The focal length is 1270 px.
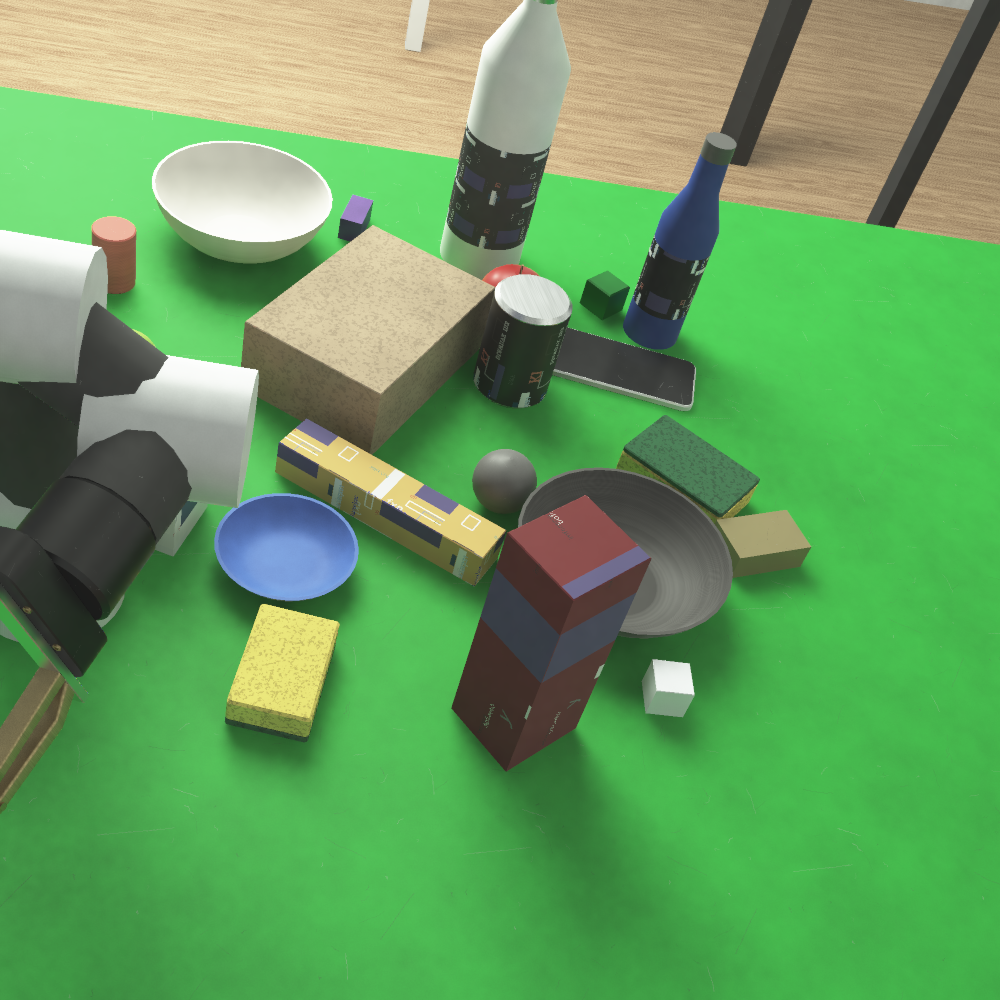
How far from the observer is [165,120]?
144.8 centimetres

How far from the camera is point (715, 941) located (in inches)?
34.66

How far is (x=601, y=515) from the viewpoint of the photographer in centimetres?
85.8

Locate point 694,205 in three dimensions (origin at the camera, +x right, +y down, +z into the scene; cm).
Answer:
(18.8, -28.5, 123.2)

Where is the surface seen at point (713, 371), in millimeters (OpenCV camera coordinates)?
(224, -135, 1337)

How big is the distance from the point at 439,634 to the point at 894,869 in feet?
1.273

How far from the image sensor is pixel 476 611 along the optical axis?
1.041 metres

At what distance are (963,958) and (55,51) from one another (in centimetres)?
261.5

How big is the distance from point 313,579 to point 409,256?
0.370 metres

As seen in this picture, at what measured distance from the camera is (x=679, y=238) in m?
1.248

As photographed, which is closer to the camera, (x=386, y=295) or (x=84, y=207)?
(x=386, y=295)

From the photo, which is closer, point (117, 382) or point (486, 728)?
point (117, 382)

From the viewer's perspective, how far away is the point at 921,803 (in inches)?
39.41

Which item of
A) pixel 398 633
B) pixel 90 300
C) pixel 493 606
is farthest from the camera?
pixel 398 633

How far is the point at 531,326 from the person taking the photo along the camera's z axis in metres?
1.152

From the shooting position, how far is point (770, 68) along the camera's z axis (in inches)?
113.56

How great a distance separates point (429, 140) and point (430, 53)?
0.411 meters
